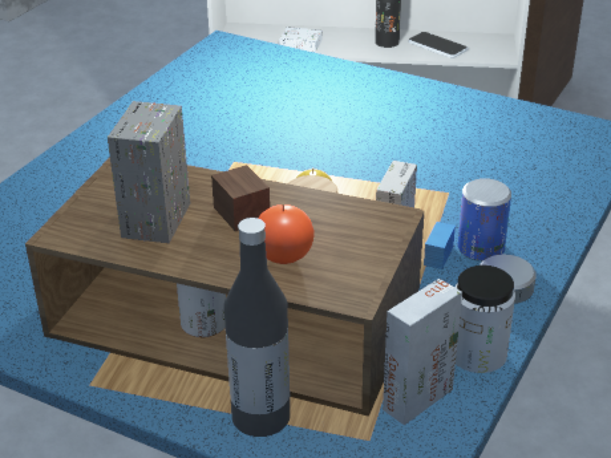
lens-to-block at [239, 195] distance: 1.4 meters
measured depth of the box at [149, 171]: 1.3 meters
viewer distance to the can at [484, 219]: 1.6 meters
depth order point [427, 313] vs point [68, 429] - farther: point [68, 429]
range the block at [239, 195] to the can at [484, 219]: 0.4 meters
